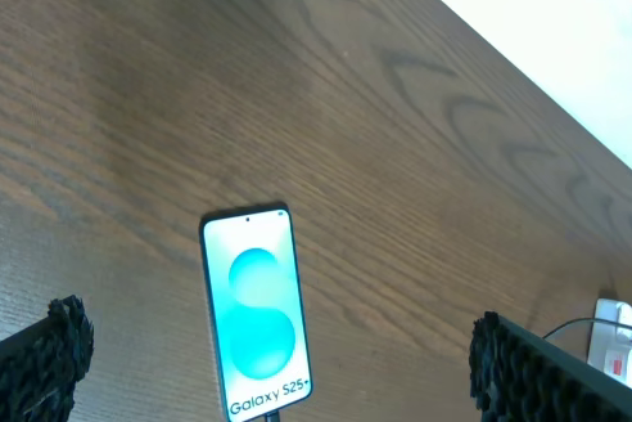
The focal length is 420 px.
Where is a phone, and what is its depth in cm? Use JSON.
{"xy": [247, 239], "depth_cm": 32.3}
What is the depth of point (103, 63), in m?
0.288
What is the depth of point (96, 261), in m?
0.281
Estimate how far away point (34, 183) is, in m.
0.266
